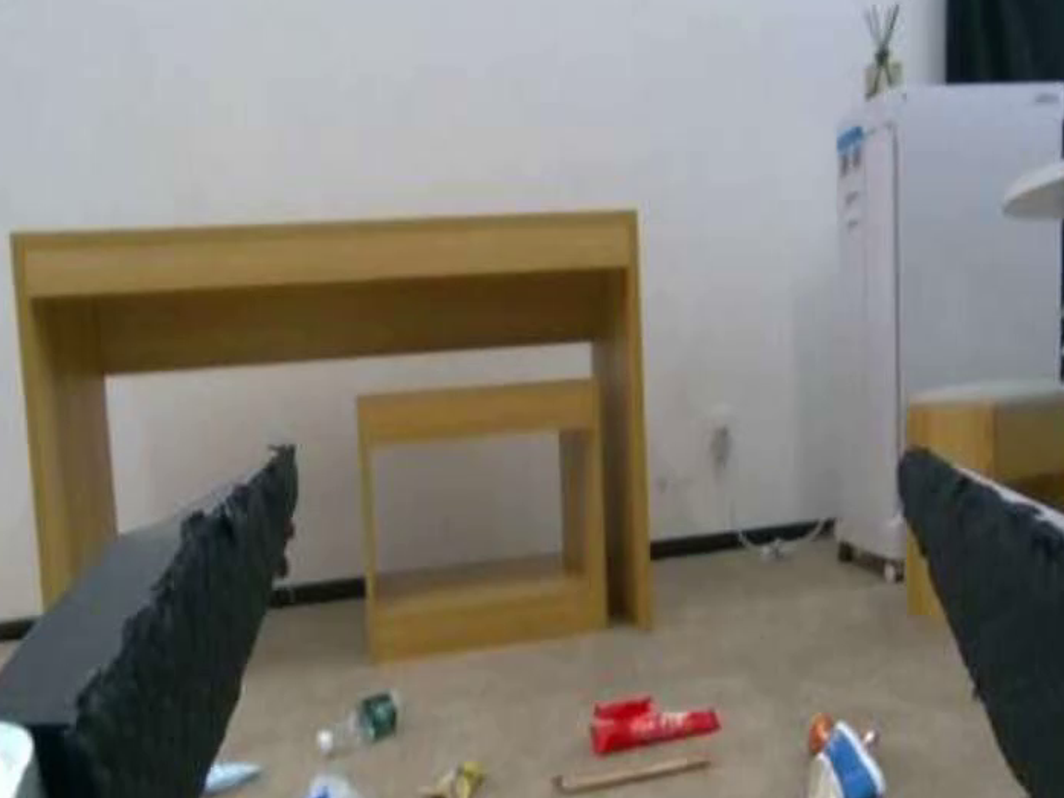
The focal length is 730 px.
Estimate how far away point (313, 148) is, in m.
2.237
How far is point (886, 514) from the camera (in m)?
2.093
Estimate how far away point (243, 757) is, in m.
1.331
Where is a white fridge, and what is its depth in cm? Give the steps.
Position in the image: (950, 284)
Edge pixels: (837, 327), (1058, 333)
Span in the image = √((1058 − 837)² + (333 − 327)²) = 221 px
Real span ≈ 61.6 cm
Depth = focal length × real span ÷ span in the image = 730 × 61.6 ÷ 221 = 203.5 cm
